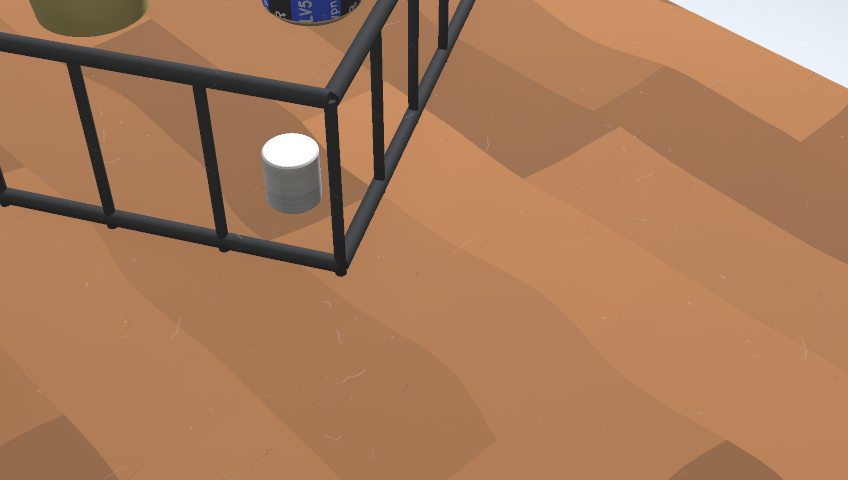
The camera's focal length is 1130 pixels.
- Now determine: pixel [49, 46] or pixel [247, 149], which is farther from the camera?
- Pixel [247, 149].
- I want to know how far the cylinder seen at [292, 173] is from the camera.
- 460 mm.
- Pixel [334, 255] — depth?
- 443 mm.
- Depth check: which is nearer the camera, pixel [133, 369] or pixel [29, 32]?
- Pixel [133, 369].
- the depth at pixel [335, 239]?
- 436 mm.
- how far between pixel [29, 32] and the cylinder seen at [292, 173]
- 203 mm.
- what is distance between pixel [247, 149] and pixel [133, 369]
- 132 mm.
